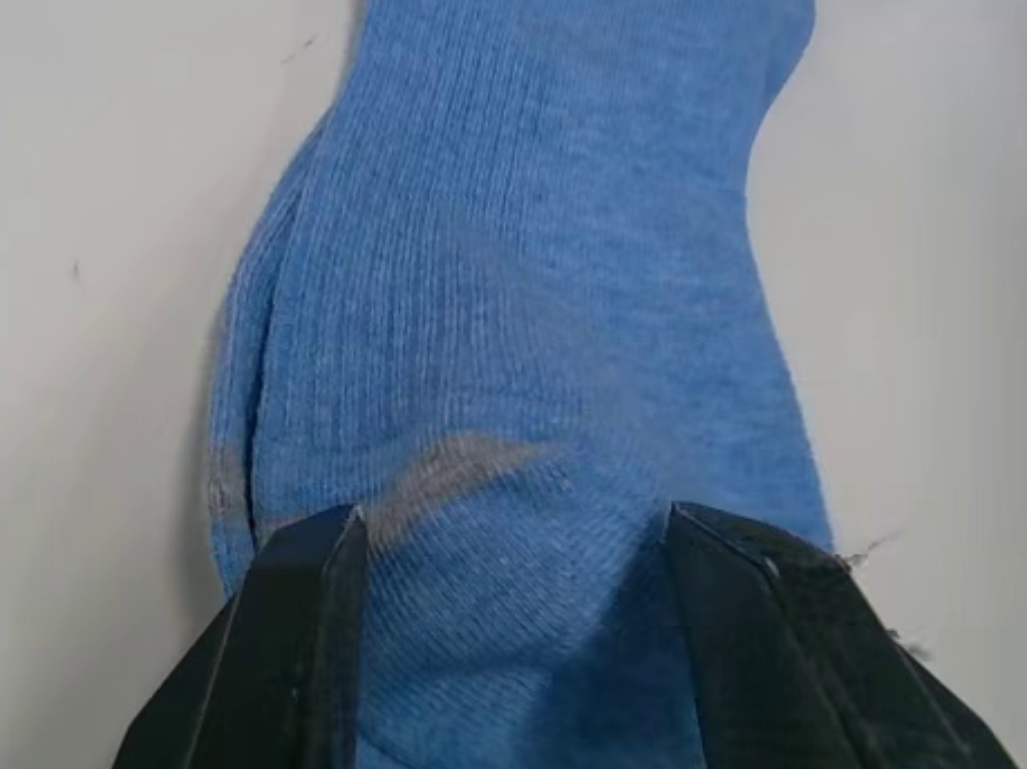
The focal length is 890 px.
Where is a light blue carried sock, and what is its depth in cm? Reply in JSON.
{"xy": [500, 340], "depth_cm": 10.7}
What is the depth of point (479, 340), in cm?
10.7
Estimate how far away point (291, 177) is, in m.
0.131
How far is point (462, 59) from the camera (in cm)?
14.0
